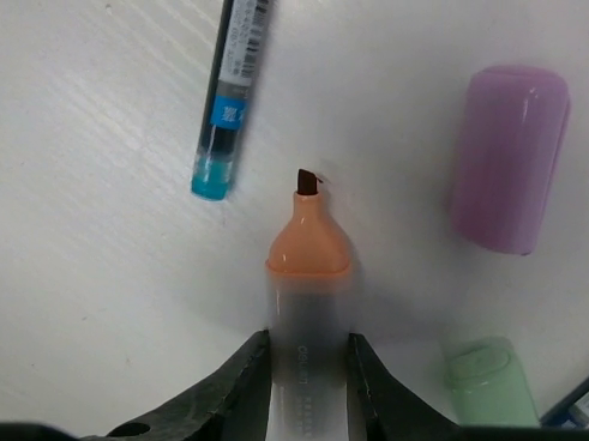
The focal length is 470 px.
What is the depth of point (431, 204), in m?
0.127
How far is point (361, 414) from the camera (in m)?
0.084
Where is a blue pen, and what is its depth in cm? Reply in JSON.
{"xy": [242, 42], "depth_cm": 10.5}
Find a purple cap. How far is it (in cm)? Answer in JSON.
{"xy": [517, 104], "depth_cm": 9.9}
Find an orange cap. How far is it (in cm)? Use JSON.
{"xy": [310, 251], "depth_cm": 12.8}
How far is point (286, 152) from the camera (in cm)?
12.2
